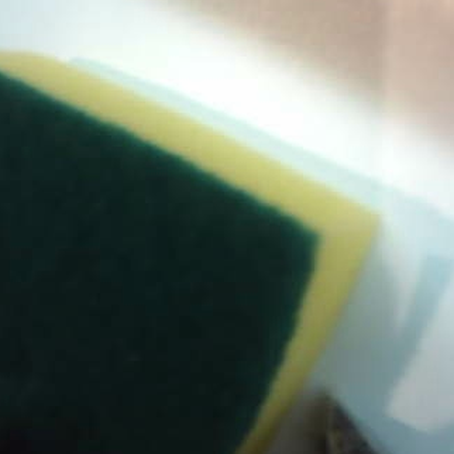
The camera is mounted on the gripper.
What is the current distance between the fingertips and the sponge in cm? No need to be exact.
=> 2 cm.
